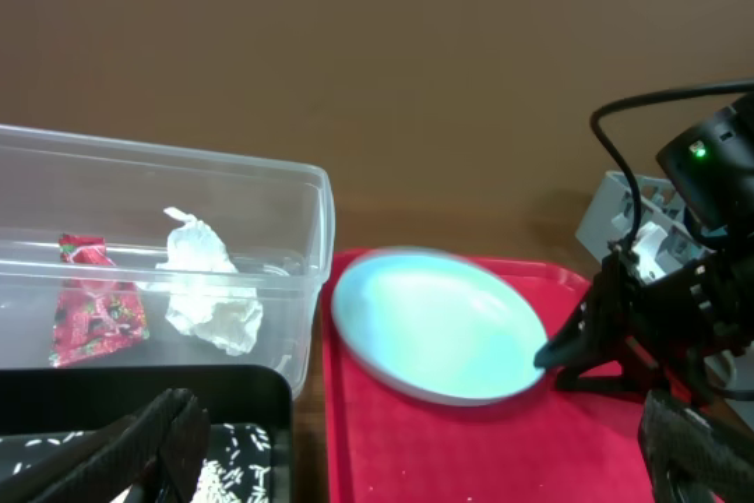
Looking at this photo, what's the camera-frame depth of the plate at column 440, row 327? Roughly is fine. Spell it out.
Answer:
Forty centimetres
